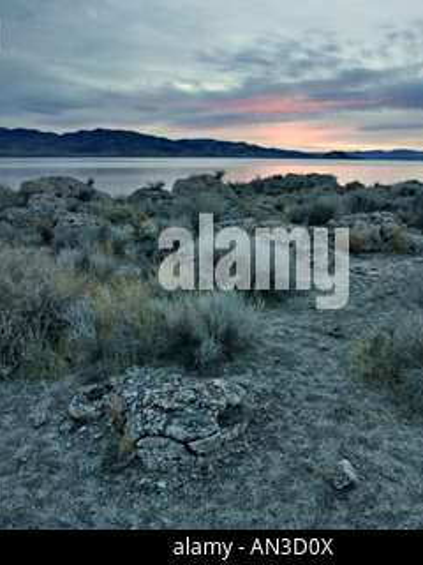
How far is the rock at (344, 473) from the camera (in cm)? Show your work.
Edges: (344, 458), (344, 491)
Actual size ≈ 18.7 cm
Apparent size = 491 - 458 = 33 px
Focal length ≈ 420 px
Distance = focal length × actual size / apparent size = 420 × 18.7 / 33 = 238.0 cm
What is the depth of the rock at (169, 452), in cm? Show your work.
Edges: (135, 450), (195, 457)
Actual size ≈ 38.0 cm
Apparent size = √((195 - 135)² + (457 - 450)²) = 60 px
Distance = focal length × actual size / apparent size = 420 × 38.0 / 60 = 266.0 cm
